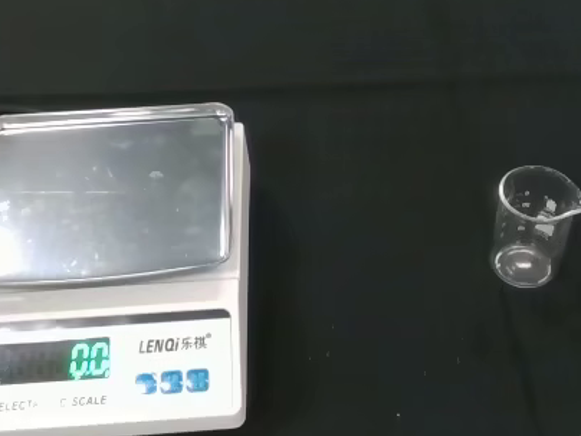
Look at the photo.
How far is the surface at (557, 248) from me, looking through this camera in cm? ~60 cm.
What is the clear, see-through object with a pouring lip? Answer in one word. Beaker
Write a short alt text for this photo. A digital scale with a metal pan sits on a black surface, with a small empty glass container off to the right.
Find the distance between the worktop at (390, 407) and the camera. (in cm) ~58 cm.
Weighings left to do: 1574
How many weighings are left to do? There are 1574 weighings left to do.
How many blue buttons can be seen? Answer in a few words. Three blue buttons
